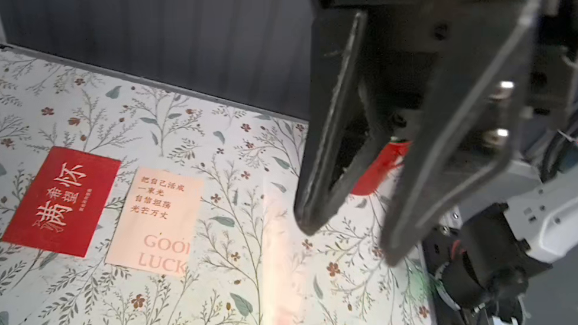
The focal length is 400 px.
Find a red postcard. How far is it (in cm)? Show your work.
Pixel: (68, 194)
Edges: (42, 249), (82, 152)
Apparent span = √((82 - 42)² + (249 - 152)²) = 105 px
Real span ≈ 13.5 cm
Distance = focal length × real span / apparent span = 400 × 13.5 / 105 = 51.4 cm
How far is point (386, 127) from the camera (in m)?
0.174
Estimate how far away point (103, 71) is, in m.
0.649
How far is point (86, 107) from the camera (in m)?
0.597
